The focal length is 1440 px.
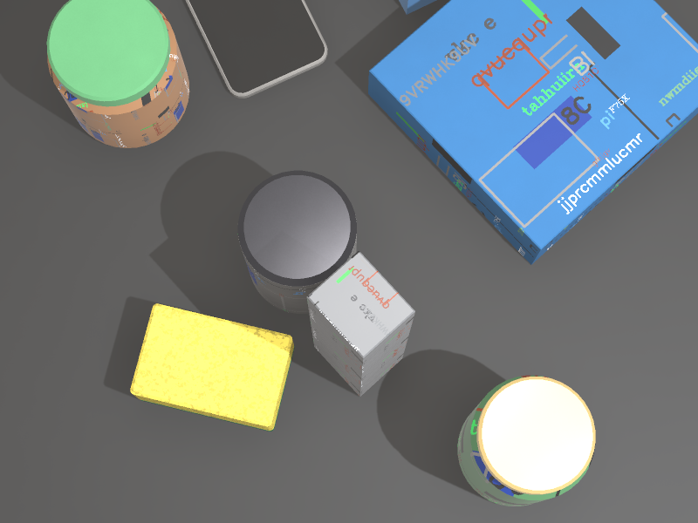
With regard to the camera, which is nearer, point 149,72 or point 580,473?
point 580,473

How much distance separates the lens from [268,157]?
3.322ft

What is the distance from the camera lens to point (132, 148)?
3.325 feet

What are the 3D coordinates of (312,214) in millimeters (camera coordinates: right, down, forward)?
(-22, -29, 891)

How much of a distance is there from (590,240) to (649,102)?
4.09 inches

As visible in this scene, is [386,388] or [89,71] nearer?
[89,71]

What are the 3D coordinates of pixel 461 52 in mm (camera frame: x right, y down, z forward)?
(76, -141, 974)

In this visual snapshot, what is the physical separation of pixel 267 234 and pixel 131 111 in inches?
5.08

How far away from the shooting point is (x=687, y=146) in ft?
3.328

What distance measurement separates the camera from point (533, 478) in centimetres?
83.9

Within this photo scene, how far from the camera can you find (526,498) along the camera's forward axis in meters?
0.855

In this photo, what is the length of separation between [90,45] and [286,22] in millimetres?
163

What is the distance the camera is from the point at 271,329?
988 mm

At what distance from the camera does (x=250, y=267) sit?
2.950 ft

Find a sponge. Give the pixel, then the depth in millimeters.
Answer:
(213, 367), 941 millimeters

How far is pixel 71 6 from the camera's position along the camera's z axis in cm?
92.6

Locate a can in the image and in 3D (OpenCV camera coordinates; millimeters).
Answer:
(296,236), at (-33, -15, 888)

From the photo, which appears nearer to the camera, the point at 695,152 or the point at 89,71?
the point at 89,71

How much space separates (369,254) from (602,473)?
21.7cm
